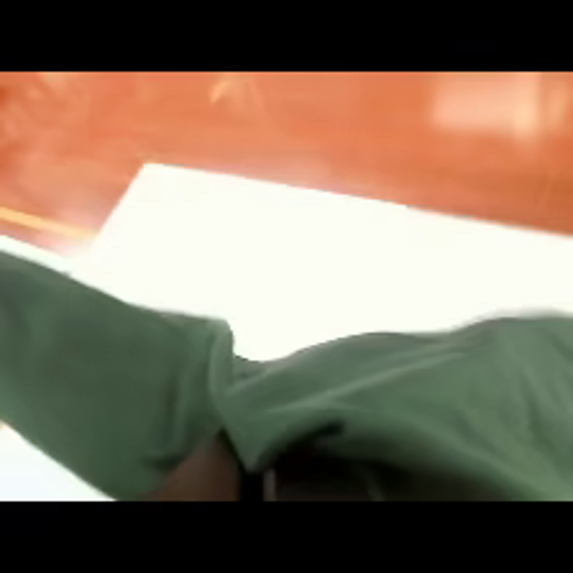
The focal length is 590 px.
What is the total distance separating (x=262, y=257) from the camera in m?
0.782

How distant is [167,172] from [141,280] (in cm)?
19.8

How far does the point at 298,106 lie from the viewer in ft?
2.592

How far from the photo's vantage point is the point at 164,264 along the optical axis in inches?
33.34

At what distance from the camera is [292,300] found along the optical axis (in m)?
0.736

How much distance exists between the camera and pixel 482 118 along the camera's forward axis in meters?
0.685

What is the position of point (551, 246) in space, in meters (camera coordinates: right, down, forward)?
(0.323, -0.077, 0.629)

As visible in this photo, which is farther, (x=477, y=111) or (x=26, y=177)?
(x=26, y=177)

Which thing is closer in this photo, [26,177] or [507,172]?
[507,172]

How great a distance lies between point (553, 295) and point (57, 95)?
2.518 ft

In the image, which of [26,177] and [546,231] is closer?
[546,231]

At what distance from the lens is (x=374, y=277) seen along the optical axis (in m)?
0.703

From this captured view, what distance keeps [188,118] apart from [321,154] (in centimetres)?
22.1

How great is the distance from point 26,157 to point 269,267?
477 mm

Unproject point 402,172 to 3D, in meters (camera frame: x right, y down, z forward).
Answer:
(0.190, -0.180, 0.724)

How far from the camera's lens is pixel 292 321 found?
0.723 meters

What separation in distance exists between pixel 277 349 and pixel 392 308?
143 millimetres

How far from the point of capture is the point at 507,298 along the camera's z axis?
629mm

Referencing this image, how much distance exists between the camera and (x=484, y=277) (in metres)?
0.648

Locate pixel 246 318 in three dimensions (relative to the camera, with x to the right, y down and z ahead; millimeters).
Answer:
(-2, 0, 750)

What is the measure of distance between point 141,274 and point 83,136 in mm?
262
